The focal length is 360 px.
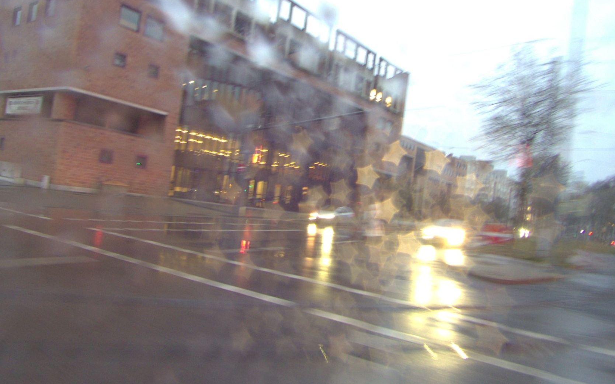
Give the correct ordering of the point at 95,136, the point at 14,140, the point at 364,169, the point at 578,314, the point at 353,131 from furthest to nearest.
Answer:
the point at 364,169 > the point at 353,131 > the point at 14,140 > the point at 95,136 > the point at 578,314

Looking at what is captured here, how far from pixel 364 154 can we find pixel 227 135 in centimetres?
1796

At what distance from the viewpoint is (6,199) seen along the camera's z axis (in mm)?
15555

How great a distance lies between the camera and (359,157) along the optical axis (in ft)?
147

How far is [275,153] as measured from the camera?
32016mm

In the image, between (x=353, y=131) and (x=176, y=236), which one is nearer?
(x=176, y=236)

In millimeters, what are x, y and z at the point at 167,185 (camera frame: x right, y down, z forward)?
(-10934, -516, 28039)

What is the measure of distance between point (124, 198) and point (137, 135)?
653 centimetres

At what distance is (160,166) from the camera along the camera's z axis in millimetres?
27480

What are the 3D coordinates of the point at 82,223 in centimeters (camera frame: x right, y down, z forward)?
(-1529, 209, 2400)

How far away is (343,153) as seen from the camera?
39.0 metres

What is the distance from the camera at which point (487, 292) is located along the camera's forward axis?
8.32m

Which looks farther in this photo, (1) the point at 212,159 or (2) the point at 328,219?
(1) the point at 212,159

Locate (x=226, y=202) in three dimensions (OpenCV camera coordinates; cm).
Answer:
(-679, 81, 3005)

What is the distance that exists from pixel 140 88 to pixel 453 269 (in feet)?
80.0

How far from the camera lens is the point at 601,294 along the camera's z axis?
34.6 ft

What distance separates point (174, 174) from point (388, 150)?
3000 centimetres

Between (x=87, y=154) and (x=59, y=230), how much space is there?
16.7ft

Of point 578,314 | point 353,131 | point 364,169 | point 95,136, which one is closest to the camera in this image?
point 578,314

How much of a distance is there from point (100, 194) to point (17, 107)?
9.90 metres

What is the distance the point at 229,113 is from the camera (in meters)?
29.8

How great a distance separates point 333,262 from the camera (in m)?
9.86

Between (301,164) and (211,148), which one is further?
(301,164)
